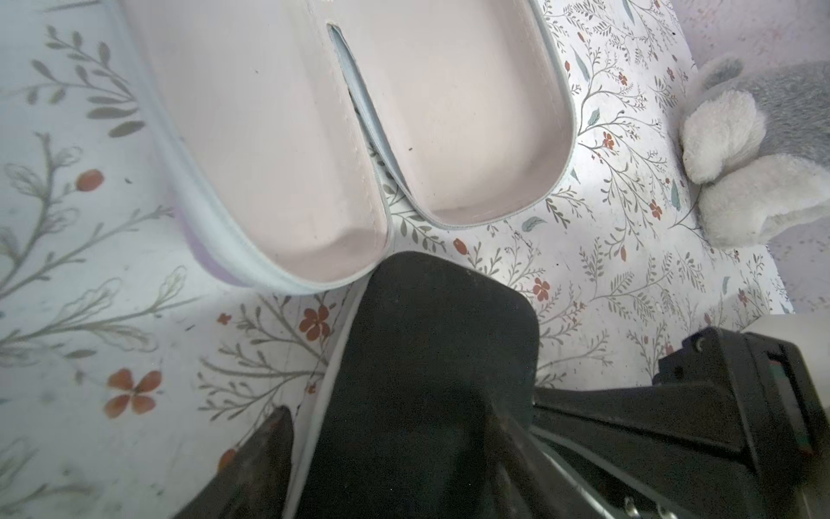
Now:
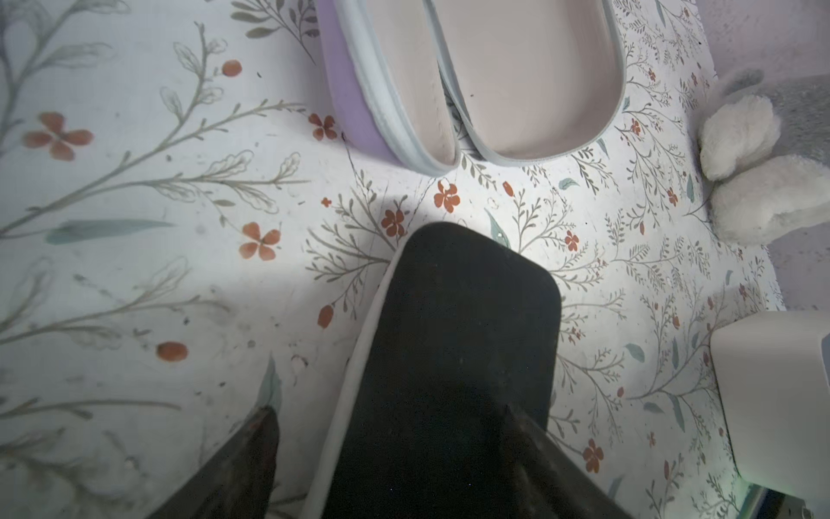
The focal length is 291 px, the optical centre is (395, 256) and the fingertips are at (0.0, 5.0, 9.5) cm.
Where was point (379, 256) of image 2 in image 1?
[298, 368]
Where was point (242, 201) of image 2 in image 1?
[107, 346]
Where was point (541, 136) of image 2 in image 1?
[492, 187]
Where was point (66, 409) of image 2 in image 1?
out of view
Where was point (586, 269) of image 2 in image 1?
[560, 318]
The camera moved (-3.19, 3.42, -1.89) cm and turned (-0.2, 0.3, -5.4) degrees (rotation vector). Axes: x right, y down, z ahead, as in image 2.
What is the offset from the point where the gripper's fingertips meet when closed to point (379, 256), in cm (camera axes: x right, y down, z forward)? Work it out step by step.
In image 1: (298, 368)
Lens distortion: small
With the camera's turn undone = (298, 368) rotated by (0.2, -0.3, 5.4) degrees = (286, 357)
Parallax in y = 357 - 256 = 101 px
Pixels from centre = 357 - 256 = 101 px
Depth = (focal length * move down - pixels from centre * move ahead) / parallax = (291 * 3.42 - 101 * (-1.89)) / 101 = (995.22 - (-190.89)) / 101 = 1186.11 / 101 = 11.7 cm
Right of the camera = (x - centre x) * depth / focal length = (379 - 395) * 11.7 / 291 = -0.6 cm
Down from the camera = (y - centre y) * depth / focal length = (256 - 256) * 11.7 / 291 = 0.0 cm
From the fingertips = (right, down, depth) - fingertips = (-0.6, 0.0, 11.7) - (0.0, 5.0, 9.5) = (-0.6, -5.0, 2.2) cm
Between the fingers? no
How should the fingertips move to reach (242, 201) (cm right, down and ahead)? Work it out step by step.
In image 1: (107, 346)
Lens distortion: small
With the camera's turn undone = (107, 346) rotated by (0.2, -0.3, 5.4) degrees = (97, 318)
Parallax in x = 97 - 242 = -145 px
Pixels from centre = 97 - 395 = -298 px
Depth = (focal length * move right - pixels from centre * move ahead) / parallax = (291 * (-3.19) - (-298) * (-1.89)) / (-145) = (-928.29 - 563.22) / (-145) = -1491.51 / (-145) = 10.3 cm
Right of the camera = (x - centre x) * depth / focal length = (242 - 395) * 10.3 / 291 = -5.4 cm
Down from the camera = (y - centre y) * depth / focal length = (201 - 256) * 10.3 / 291 = -1.9 cm
From the fingertips = (right, down, depth) - fingertips = (-5.4, -1.9, 10.3) - (0.0, 5.0, 9.5) = (-5.4, -6.9, 0.8) cm
Between the fingers? no
